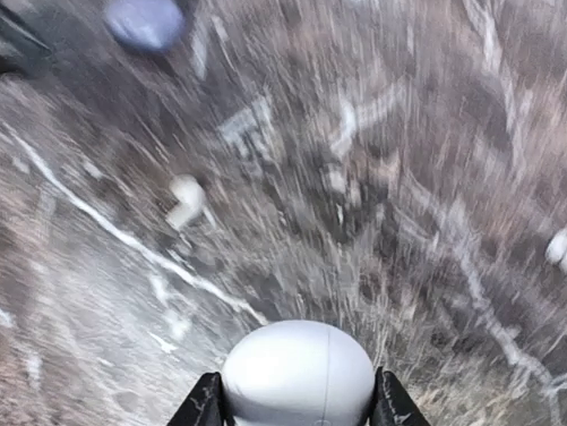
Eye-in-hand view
(1) Which would the camera see as farther away: point 482,56 or point 212,407?
Solution: Point 482,56 lies farther out.
(2) Determine whether point 58,111 or point 319,407 is closer to the camera.
Solution: Point 319,407 is the nearer one.
(3) Depth reading at point 132,35?
Solution: Looks like 9.7 inches.
